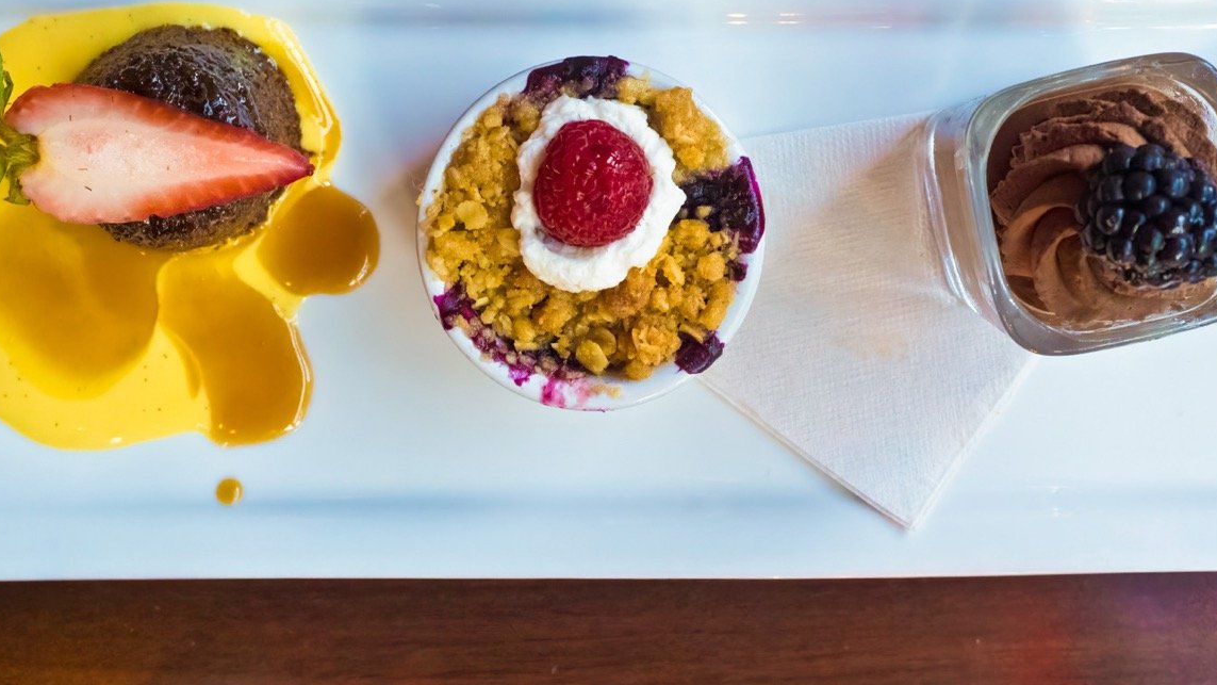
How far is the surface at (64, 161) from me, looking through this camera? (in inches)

9.9

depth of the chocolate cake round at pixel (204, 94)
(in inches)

10.1

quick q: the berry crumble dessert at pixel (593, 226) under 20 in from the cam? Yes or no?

Yes.

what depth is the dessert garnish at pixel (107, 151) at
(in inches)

9.9

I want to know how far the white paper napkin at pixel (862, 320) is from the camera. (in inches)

10.7

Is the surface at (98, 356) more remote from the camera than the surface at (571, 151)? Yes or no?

Yes.

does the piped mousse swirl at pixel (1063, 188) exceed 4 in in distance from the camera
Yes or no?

Yes.

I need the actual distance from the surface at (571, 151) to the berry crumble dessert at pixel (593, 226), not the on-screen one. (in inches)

0.5

